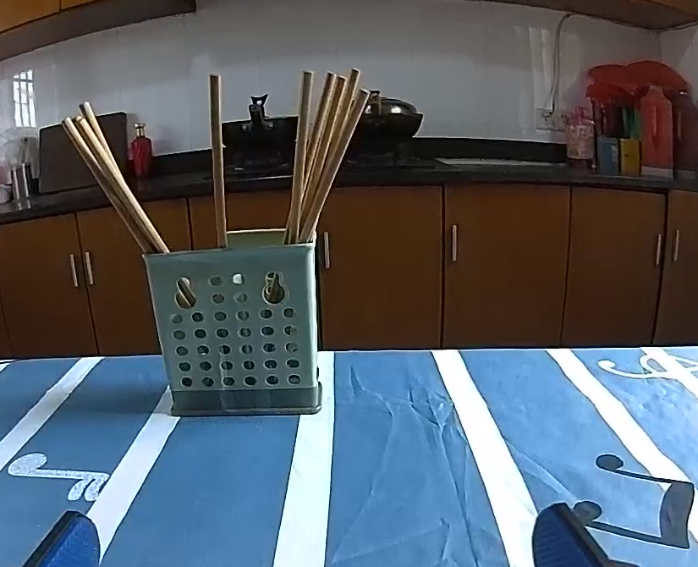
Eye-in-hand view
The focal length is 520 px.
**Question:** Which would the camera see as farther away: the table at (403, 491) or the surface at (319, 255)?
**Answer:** The surface at (319, 255) is farther.

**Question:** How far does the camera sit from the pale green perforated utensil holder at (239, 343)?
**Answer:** Approximately 40 cm.

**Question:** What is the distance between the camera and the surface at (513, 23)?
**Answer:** The depth is 189 cm.

